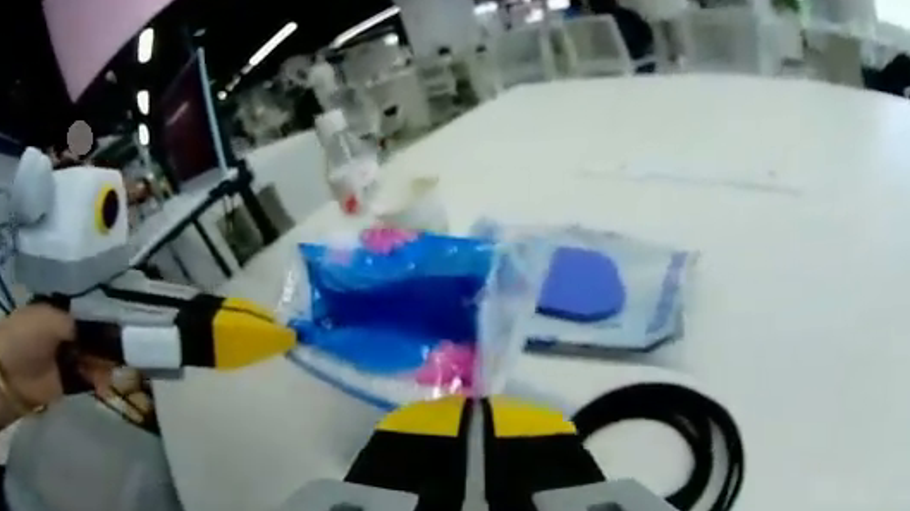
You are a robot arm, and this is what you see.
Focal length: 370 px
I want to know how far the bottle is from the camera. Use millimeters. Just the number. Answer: 369
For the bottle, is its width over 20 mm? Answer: yes
